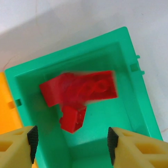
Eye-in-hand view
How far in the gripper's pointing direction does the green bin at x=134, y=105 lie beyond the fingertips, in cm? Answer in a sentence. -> For the fingertips to be even with the green bin at x=134, y=105, the arm must advance 4.5 cm.
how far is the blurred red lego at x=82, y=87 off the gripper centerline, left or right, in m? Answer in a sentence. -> Measured left/right from the fingertips, the blurred red lego at x=82, y=87 sits 0.011 m right.
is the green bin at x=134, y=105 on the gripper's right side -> Yes.
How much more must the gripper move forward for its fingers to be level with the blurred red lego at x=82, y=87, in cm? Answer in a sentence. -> To be level with the blurred red lego at x=82, y=87, the gripper must still advance 7.1 cm.
